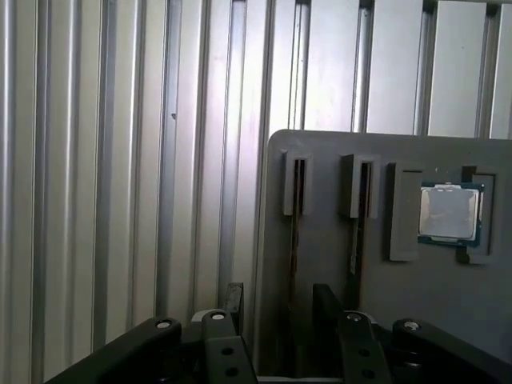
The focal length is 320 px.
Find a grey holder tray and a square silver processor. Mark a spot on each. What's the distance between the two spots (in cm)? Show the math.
Grey holder tray: pixel (456, 288), depth ≈ 19.3 cm
Square silver processor: pixel (449, 215), depth ≈ 18.2 cm
Offset across the image ≈ 4.7 cm
Depth offset = 19.3 - 18.2 = 1.1 cm
Total distance = sqrt(offset across the image^2 + depth offset^2) = sqrt(4.7^2 + 1.1^2) = 4.8 cm
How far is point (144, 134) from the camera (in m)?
0.196
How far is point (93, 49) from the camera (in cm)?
19.4
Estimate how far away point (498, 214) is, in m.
0.181
